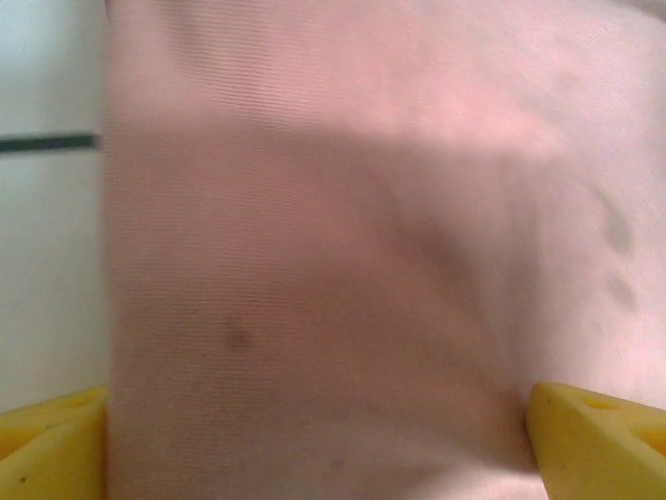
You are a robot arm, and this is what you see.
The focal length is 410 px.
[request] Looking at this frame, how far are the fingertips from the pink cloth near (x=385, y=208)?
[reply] 4.9 cm, roughly.
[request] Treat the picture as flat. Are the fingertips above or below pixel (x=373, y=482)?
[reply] In the picture, the fingertips are above pixel (x=373, y=482).
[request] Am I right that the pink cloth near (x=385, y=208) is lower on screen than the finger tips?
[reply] No.
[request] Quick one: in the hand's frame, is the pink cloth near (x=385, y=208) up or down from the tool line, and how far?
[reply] Shift 3.5 cm up.
